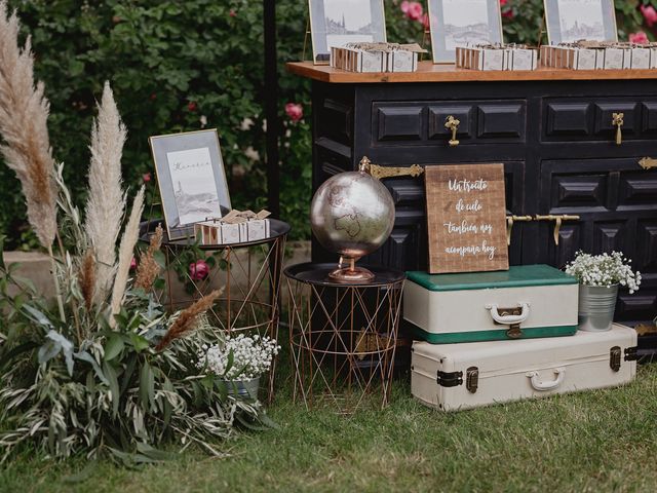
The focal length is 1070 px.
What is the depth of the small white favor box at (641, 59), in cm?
413.7
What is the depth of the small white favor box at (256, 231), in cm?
375.2
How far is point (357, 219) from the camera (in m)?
3.68
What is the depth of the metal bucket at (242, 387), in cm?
366.2
